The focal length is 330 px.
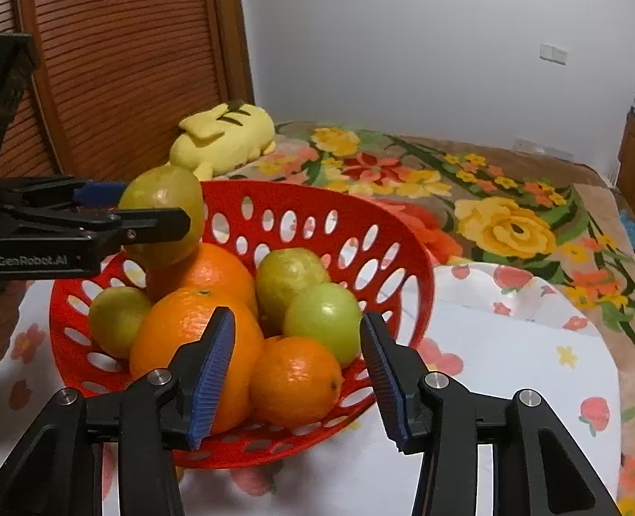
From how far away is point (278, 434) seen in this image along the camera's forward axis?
5.89 inches

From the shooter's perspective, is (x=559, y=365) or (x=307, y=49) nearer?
(x=559, y=365)

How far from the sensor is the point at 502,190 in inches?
36.43

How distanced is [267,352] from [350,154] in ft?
3.582

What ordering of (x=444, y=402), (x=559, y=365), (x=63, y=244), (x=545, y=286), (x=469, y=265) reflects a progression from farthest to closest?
(x=469, y=265)
(x=545, y=286)
(x=559, y=365)
(x=63, y=244)
(x=444, y=402)

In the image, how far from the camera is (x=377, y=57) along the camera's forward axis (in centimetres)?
166.9

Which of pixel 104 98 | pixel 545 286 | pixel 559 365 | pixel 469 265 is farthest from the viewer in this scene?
pixel 104 98

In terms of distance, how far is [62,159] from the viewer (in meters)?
0.611

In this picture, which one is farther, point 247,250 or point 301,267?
point 247,250

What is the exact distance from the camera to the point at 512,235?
0.762m

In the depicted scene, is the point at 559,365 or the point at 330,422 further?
the point at 559,365

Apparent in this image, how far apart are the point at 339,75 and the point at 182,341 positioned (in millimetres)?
2077

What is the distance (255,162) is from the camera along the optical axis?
105.2cm

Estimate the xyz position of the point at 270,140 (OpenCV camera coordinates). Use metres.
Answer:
(-0.165, -0.419, 1.110)

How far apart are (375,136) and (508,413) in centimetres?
130.1

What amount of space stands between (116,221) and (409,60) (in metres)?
1.963

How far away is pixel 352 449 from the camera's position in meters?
0.191

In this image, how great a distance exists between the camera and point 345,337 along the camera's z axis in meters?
0.181

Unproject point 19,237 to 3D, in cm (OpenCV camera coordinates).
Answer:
(-11.8, -0.5, 8.9)

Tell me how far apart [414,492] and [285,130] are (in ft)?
4.265

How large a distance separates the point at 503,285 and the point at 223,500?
1.701 ft

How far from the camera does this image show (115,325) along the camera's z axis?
0.170 meters

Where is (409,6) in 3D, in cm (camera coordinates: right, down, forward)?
(55.1, -139.0, 137.6)
